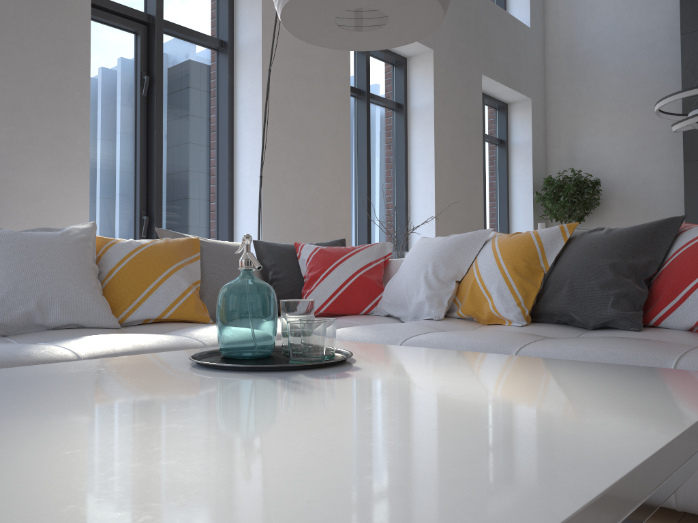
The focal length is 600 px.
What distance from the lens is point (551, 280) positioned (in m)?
2.34

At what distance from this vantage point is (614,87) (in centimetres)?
771

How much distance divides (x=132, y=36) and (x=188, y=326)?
2795 mm

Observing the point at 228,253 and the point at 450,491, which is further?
the point at 228,253

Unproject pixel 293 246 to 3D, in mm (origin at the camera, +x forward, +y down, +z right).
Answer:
(3284, -80, -302)

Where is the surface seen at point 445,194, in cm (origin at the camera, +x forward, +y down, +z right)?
(637, -71, 102)

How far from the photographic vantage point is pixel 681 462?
630 mm

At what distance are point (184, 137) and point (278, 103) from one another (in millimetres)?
758

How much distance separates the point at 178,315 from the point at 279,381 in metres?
1.58

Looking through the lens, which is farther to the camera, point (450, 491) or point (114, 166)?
point (114, 166)

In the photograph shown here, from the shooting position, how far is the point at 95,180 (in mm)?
4036

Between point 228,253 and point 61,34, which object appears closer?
point 228,253

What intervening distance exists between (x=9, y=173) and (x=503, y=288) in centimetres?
262

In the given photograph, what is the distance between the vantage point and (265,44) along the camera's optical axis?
15.0 feet

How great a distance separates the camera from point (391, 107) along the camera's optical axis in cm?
642

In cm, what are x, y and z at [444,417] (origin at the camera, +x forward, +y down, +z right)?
(71, 18, 11)

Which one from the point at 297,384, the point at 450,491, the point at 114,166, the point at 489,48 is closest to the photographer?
the point at 450,491

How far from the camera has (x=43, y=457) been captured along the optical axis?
0.56 meters

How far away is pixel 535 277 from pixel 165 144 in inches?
121

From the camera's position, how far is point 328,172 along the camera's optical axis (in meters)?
5.04

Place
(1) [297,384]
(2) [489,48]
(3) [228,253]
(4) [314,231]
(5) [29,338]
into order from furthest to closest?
1. (2) [489,48]
2. (4) [314,231]
3. (3) [228,253]
4. (5) [29,338]
5. (1) [297,384]

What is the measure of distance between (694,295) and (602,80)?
6.72 m

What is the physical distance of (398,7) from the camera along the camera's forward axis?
189cm
